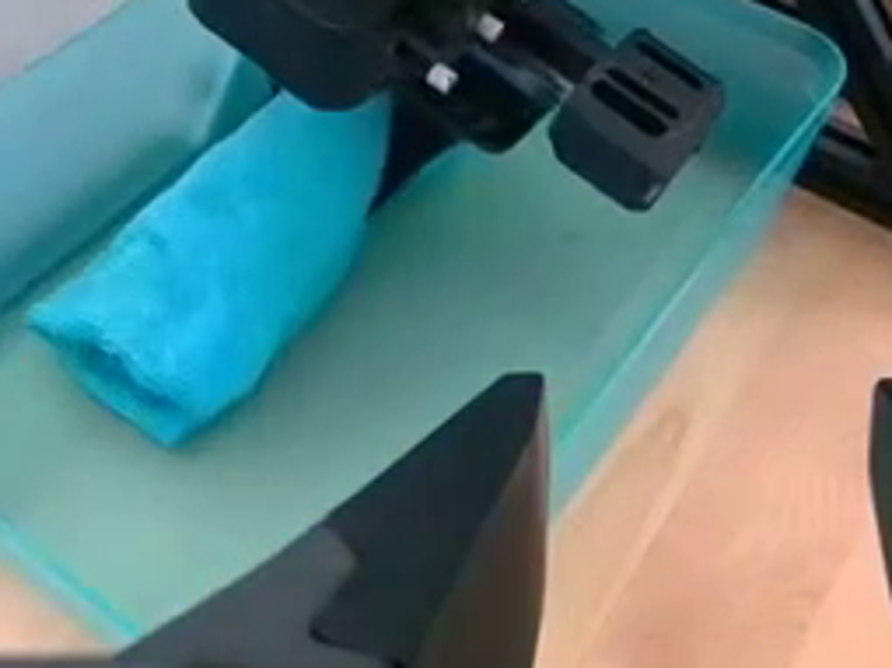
Cutting the print down the middle and keeping only the left piece, would you still have most of the teal towel at pixel (225,250)?
yes

If the camera were level and pointing due south, would the teal towel at pixel (225,250) be toward the west or east?
east

